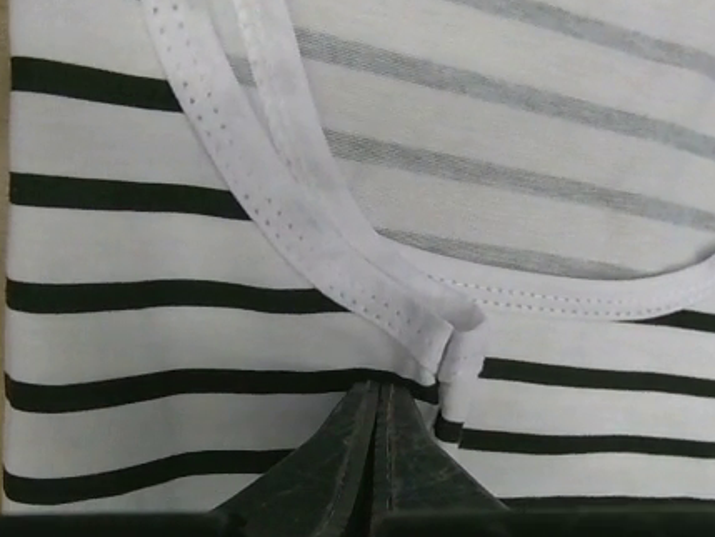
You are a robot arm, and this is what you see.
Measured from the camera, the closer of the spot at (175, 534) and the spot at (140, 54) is the spot at (175, 534).
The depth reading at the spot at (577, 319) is 6 inches.
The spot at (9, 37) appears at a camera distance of 5 inches.
